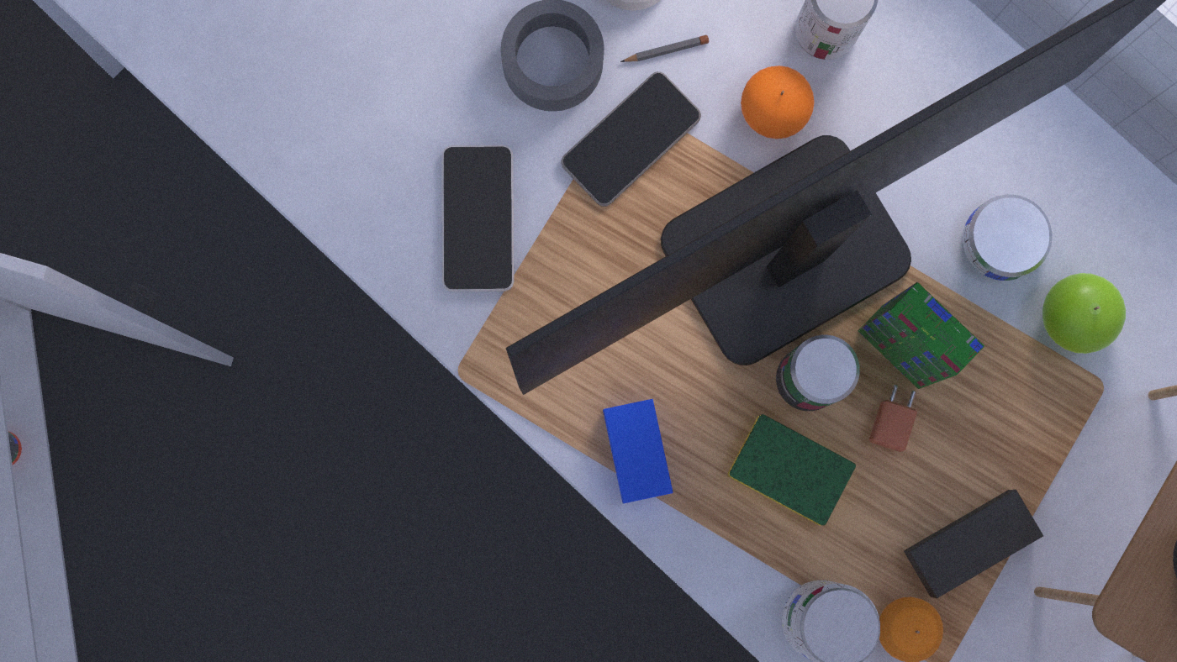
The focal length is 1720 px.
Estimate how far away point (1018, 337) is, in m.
1.757
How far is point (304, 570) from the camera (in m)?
2.597
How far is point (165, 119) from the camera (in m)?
2.669
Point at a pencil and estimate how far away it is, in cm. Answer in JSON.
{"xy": [668, 49], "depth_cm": 177.8}
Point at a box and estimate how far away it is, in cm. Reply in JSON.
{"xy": [921, 337], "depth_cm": 157.9}
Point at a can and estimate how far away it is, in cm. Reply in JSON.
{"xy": [818, 373], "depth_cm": 162.7}
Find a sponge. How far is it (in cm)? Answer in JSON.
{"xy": [791, 470], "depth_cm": 171.2}
